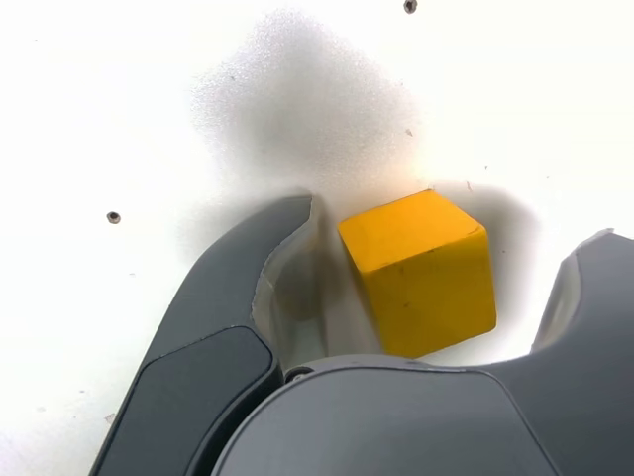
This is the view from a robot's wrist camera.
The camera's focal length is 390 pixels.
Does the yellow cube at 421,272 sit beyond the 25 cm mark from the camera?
nope

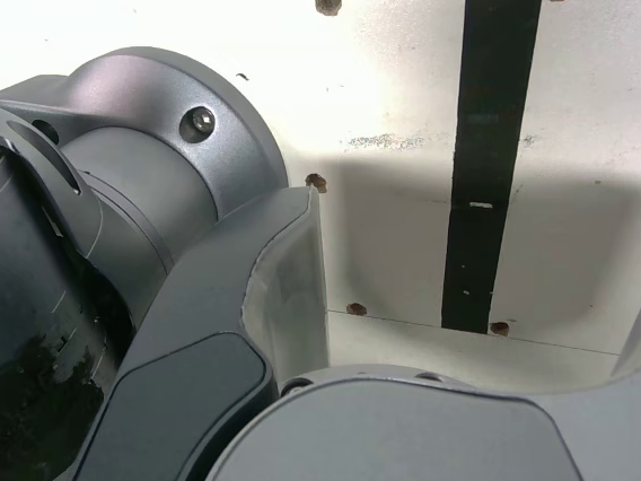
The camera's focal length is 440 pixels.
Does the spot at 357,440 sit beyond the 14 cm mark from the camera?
nope

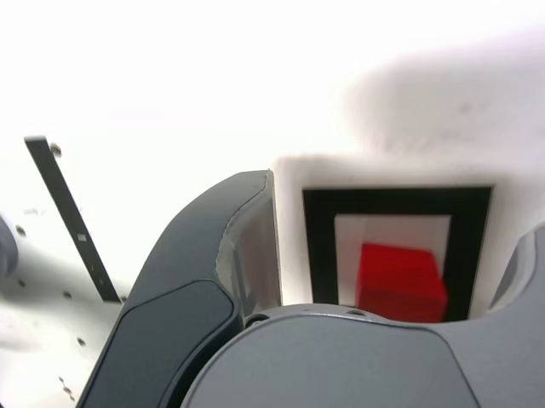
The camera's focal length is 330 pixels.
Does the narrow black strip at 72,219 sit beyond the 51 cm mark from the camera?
nope

